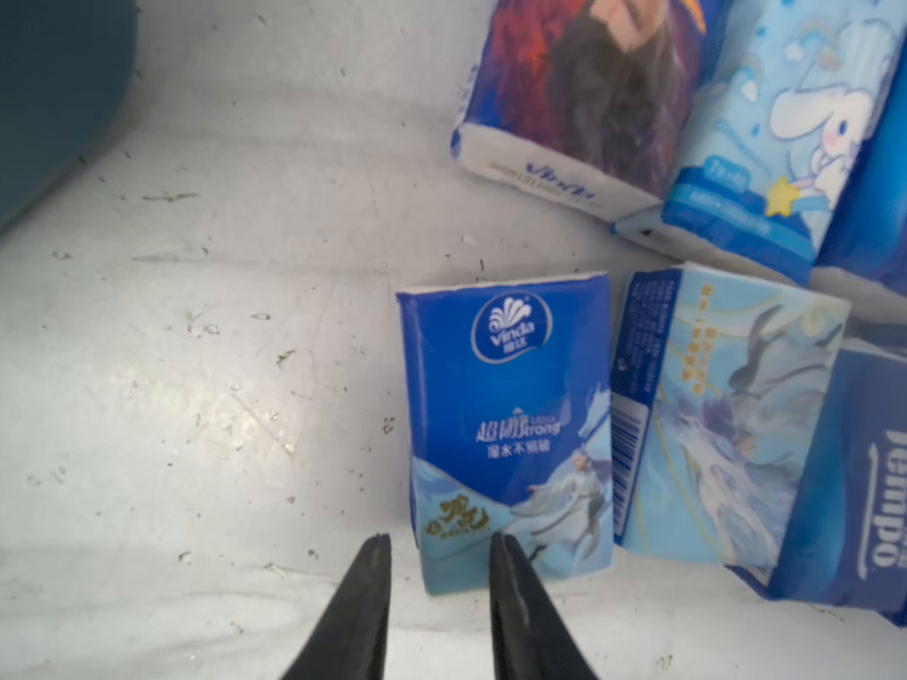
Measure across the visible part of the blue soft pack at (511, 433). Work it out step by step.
Real span ~ 4.8 cm
Endpoints: (411, 441), (609, 427)
Apparent span = sqrt((609 - 411)**2 + (441 - 427)**2) = 198 px
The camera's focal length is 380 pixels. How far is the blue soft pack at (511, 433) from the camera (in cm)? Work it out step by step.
Distance = focal length * real span / apparent span = 380 * 4.8 / 198 = 9.2 cm
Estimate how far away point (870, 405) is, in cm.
10.7
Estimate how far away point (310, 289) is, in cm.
10.9
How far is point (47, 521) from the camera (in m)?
0.106
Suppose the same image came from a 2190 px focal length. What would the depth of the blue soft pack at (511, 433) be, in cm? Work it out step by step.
Distance = focal length * real span / apparent span = 2190 * 4.8 / 198 = 53.1 cm
